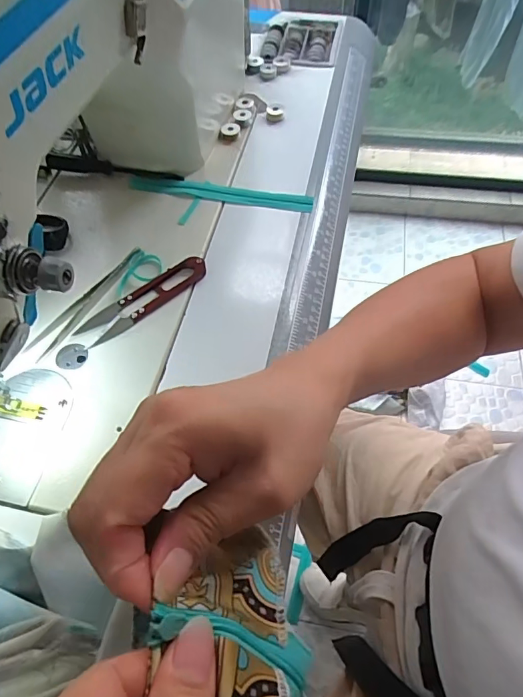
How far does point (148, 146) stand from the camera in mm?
424

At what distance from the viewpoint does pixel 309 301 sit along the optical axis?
384 millimetres

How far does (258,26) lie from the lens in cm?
60.7

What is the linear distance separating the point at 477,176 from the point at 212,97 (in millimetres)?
1260

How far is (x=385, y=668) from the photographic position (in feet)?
1.329

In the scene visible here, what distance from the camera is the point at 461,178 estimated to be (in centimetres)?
150.0

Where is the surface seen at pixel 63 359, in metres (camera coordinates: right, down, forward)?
(-0.154, 0.009, 0.347)

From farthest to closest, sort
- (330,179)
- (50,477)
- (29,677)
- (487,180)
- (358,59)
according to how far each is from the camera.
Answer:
(487,180) > (358,59) > (330,179) > (50,477) > (29,677)

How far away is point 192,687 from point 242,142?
48.4 cm

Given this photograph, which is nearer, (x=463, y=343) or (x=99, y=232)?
(x=463, y=343)

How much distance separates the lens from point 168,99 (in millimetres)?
386

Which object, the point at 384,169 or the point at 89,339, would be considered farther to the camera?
the point at 384,169

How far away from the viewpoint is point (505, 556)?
267 millimetres

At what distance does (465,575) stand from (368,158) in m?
1.428

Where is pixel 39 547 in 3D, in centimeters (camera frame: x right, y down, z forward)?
(-12.2, 11.0, 24.2)

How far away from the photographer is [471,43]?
1.615 m

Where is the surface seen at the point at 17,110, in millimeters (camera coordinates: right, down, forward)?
(-115, -111, 213)

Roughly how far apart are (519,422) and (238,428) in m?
1.155

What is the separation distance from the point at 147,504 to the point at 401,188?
1.556 m

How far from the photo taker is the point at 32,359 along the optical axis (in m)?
0.346

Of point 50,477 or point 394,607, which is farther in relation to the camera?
point 394,607

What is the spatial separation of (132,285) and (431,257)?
1.295 m

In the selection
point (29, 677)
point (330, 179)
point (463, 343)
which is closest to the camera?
point (29, 677)
